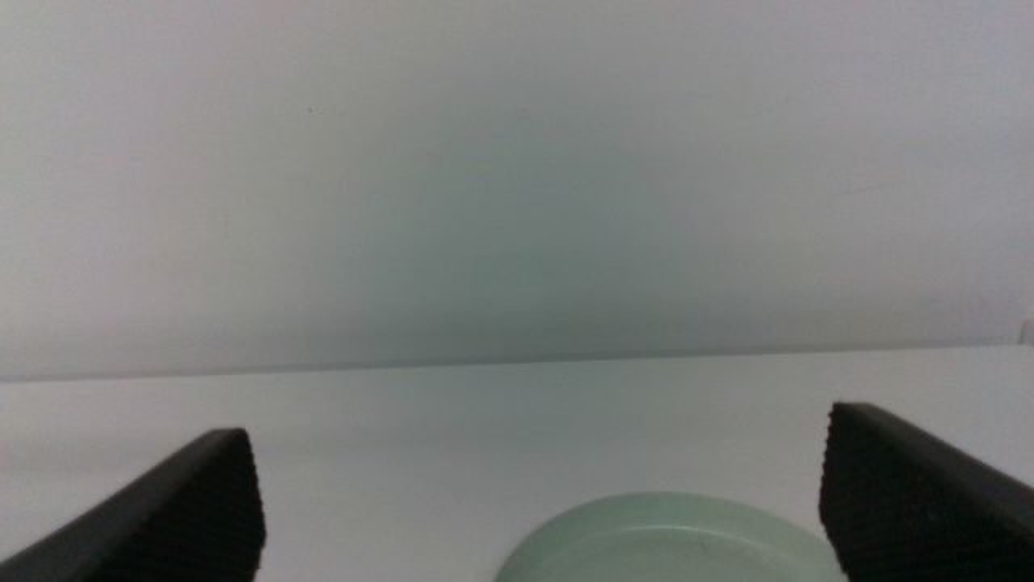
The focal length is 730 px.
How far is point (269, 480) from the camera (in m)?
0.471
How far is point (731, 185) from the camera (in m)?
0.635
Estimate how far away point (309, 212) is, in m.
0.632
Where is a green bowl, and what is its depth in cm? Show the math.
Location: (671, 542)
Edge pixels: (525, 536), (816, 536)
Size in pixels = 816 - 525 = 291 px
Physical size ≈ 15.8 cm
Distance = focal length * physical size / size in pixels = 730 * 15.8 / 291 = 39.6 cm
